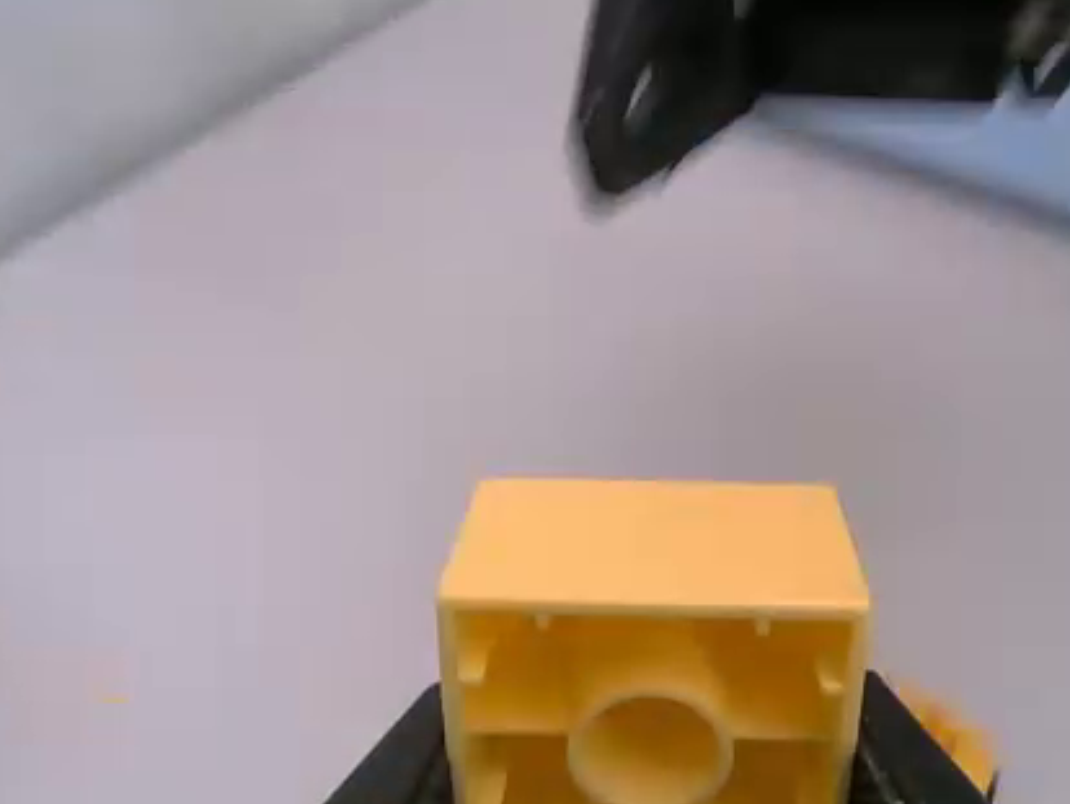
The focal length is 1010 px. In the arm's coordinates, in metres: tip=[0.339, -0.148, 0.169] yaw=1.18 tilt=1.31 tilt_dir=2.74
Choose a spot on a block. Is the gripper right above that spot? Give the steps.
Block: pixel (657, 639)
Going straight down, the gripper lands at: (658, 732)
Error right in the picture ≈ 0.000 m
Error up in the picture ≈ -0.005 m (measured in the arm's xy plane; from this camera angle, the point appears above the landing spot)
Picture right, in the arm's axes = (cos(yaw), sin(yaw)) = (cos(1.18), sin(1.18)) = (0.381, 0.925)
Picture up, in the arm's axes = (-sin(yaw), cos(yaw)) = (-0.925, 0.381)
Move = error right × picture right + error up × picture up = 0.000 × (0.381, 0.925) + (-0.005) × (-0.925, 0.381) = (0.005, -0.002) m
Target = tip + move = (0.339, -0.148) + (0.005, -0.002) = (0.344, -0.150) m
Length of the move = √(0.005² + (-0.002)²) = 0.005 m
Lined up (within 0.02 m)? 0.005 < 0.02, so yes
